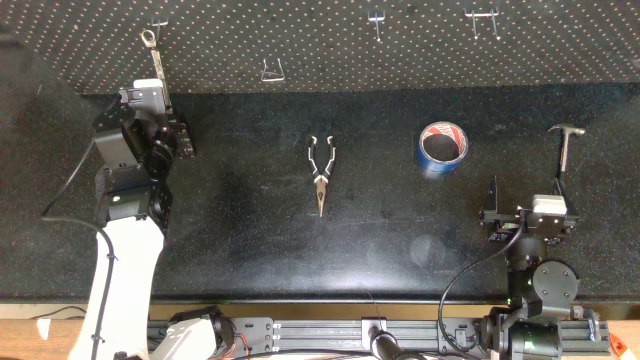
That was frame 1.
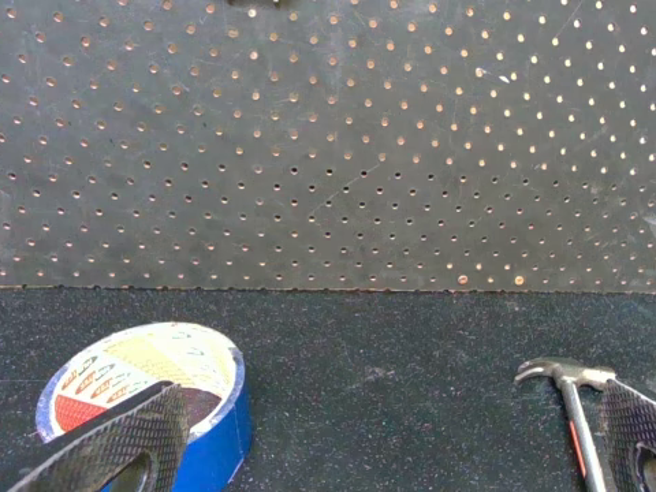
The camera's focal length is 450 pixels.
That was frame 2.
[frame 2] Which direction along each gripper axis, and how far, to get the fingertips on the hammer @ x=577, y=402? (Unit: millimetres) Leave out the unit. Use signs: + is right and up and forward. (+113, -145, +132)
